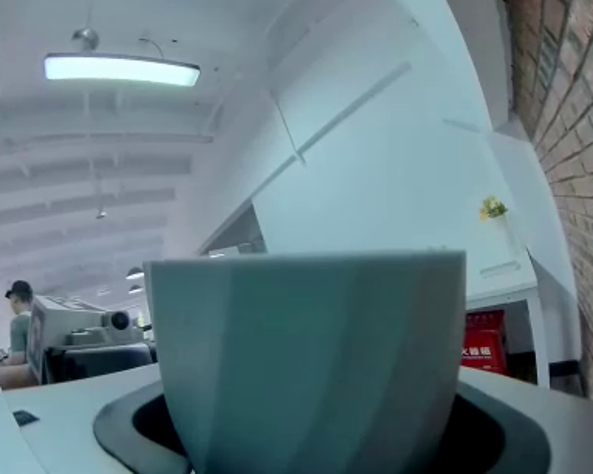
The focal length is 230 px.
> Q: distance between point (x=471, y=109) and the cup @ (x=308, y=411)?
Roughly 149cm.
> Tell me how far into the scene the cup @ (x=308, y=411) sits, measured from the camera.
Roughly 6cm.
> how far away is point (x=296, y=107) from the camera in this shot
Roughly 205cm.
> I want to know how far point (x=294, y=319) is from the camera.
Roughly 6cm.
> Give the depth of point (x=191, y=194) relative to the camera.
Roughly 450cm.
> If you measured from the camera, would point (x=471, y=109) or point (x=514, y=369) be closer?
Point (x=514, y=369).
